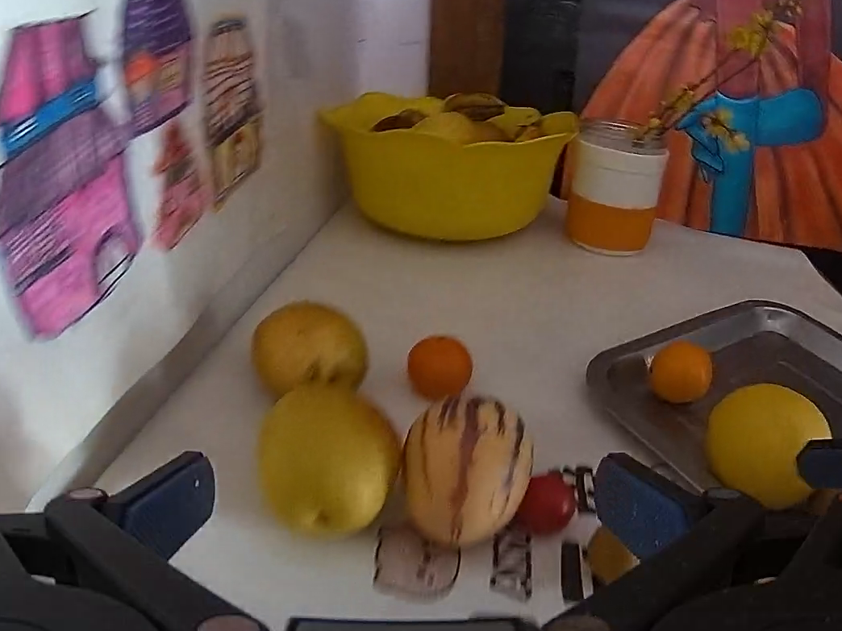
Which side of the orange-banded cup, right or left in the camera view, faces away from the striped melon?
right
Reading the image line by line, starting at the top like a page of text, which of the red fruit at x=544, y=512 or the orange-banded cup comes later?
the red fruit
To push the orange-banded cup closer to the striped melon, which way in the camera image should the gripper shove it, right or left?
left
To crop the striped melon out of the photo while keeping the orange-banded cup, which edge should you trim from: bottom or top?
bottom
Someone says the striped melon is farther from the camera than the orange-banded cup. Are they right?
no
